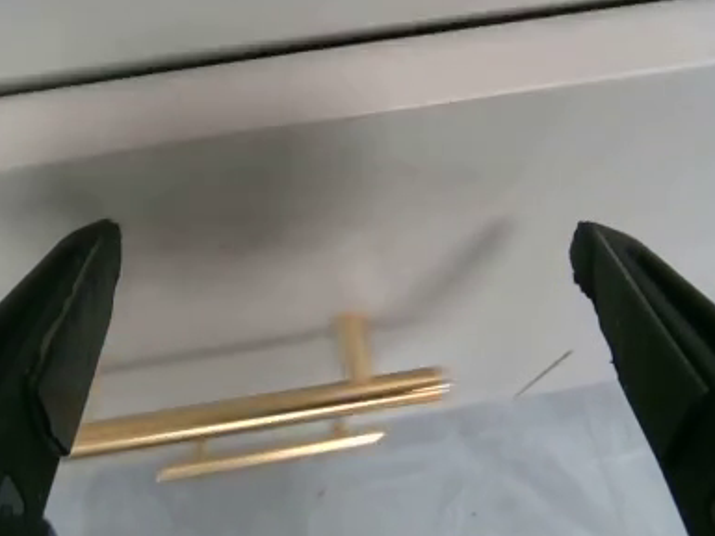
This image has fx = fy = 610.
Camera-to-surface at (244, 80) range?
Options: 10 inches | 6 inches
6 inches
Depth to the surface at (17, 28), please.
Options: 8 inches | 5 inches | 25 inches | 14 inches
5 inches
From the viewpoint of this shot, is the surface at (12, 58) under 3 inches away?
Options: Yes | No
No
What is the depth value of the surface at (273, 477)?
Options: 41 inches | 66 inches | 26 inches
26 inches
